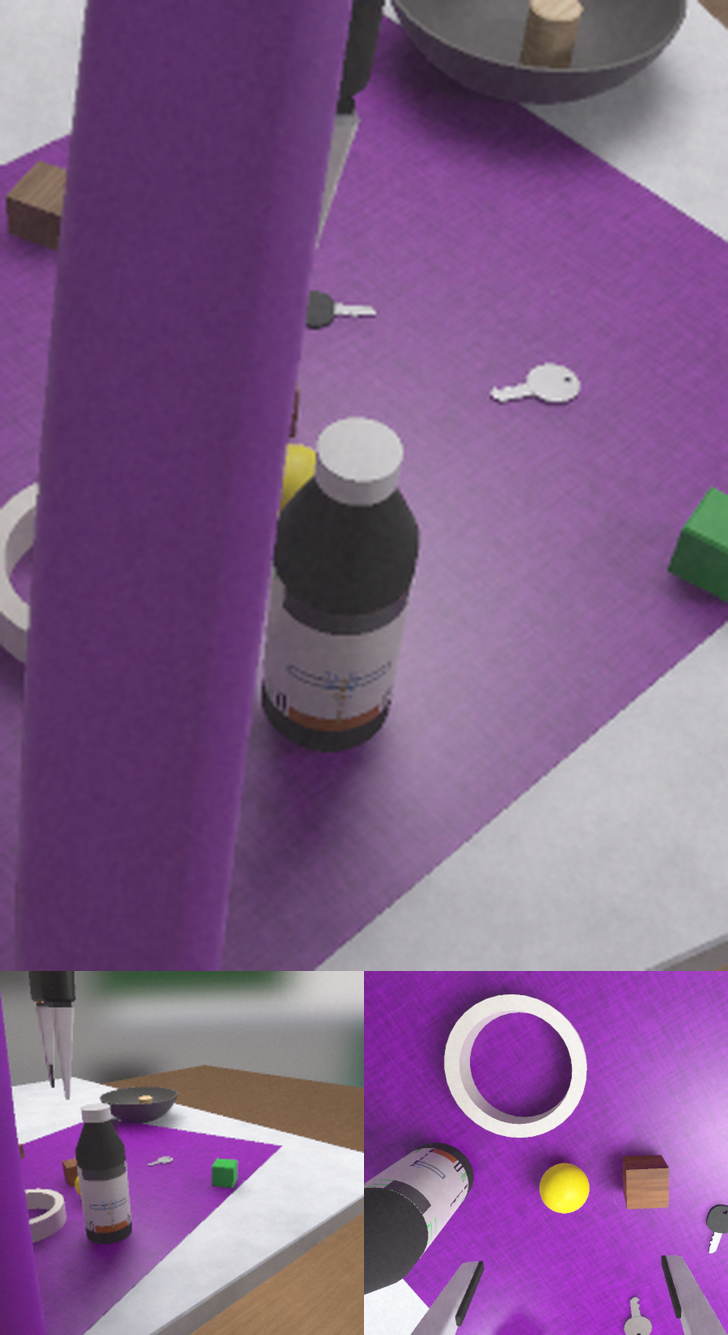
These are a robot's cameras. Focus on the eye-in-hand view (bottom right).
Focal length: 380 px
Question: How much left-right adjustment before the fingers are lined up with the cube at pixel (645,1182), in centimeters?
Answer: I'd say 4.7cm to the right.

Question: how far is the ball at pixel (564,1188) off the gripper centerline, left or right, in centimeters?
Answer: I'd say 1.1cm to the left.

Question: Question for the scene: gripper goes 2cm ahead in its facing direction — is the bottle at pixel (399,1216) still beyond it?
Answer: Yep.

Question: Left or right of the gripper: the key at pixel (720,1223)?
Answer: I'm going with right.

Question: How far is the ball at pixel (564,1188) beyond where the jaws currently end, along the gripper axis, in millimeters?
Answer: Roughly 109mm ahead of the tips.

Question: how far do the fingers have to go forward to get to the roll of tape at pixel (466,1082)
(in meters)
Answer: 0.133m along the approach axis.

